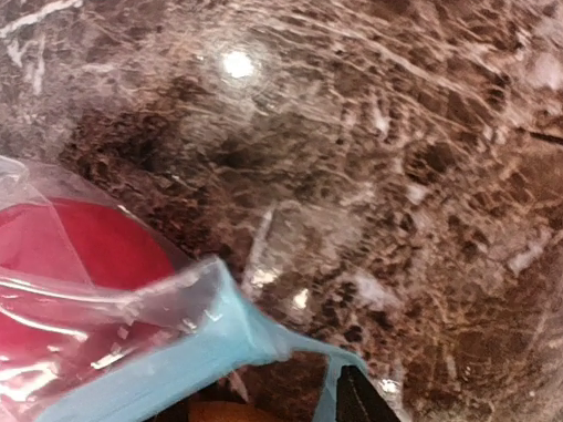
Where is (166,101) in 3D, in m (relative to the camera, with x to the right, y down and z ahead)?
(-0.038, -0.036, 0.119)

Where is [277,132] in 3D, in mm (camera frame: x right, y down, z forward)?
(-1, -23, 108)

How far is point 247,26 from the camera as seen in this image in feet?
0.349

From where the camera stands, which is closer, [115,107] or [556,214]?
[556,214]

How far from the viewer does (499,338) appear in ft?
0.313

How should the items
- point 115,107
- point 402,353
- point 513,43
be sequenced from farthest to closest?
point 115,107
point 402,353
point 513,43

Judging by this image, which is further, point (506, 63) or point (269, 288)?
point (269, 288)

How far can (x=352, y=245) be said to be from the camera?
10.6 centimetres

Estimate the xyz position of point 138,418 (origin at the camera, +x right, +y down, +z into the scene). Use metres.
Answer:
(-0.029, 0.043, 0.067)

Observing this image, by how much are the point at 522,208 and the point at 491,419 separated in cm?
6.9

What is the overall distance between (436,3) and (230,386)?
0.460ft

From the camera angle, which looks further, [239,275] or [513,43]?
[239,275]

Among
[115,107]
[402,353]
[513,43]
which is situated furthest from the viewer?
[115,107]

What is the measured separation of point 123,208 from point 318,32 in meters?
0.091

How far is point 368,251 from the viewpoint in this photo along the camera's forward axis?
0.344 ft

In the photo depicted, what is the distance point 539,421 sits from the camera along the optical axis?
0.305 ft

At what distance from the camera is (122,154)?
12.8cm

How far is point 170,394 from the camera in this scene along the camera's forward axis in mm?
78

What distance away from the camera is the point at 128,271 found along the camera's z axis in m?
0.092

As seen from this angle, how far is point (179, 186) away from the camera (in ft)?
0.398

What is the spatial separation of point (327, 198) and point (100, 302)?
66mm

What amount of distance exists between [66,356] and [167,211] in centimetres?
6.2

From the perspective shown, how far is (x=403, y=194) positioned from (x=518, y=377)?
0.069 meters
